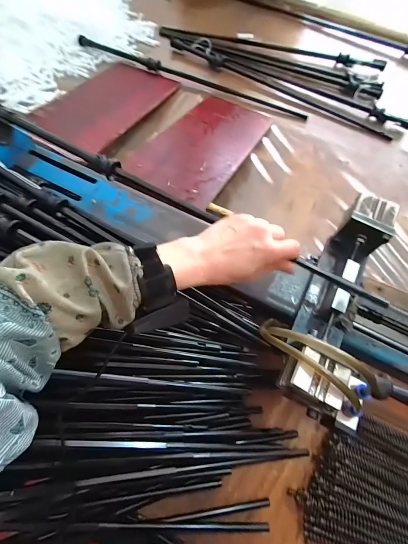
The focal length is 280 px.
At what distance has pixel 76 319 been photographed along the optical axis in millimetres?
235

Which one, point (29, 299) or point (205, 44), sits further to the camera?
point (205, 44)

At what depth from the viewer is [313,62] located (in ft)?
2.438

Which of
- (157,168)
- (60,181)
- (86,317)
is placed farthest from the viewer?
(157,168)

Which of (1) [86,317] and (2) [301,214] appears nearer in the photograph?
(1) [86,317]

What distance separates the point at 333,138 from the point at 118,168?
521 millimetres

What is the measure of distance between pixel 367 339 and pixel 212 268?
0.235m

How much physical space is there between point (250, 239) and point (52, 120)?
0.478 meters

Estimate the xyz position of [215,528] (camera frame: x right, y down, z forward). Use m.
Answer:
(0.014, 0.319, 0.350)

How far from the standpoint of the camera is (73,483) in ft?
1.077

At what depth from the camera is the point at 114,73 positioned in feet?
2.026

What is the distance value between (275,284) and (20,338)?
306 millimetres

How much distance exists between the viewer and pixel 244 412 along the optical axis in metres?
0.382

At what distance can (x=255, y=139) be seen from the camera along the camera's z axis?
59.2 centimetres

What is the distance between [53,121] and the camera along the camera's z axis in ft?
1.731

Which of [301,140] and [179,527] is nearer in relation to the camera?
[179,527]

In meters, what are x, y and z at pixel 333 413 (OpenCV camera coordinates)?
(0.136, 0.149, 0.295)

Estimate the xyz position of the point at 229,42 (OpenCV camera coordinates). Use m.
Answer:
(0.069, -0.616, 0.756)

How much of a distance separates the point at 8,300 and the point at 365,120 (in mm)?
799

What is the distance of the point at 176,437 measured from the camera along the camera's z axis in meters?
0.359

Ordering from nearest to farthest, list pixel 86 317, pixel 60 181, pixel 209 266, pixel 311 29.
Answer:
pixel 86 317
pixel 209 266
pixel 60 181
pixel 311 29

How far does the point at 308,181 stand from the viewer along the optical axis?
57.5 centimetres

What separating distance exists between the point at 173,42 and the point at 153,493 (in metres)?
0.933
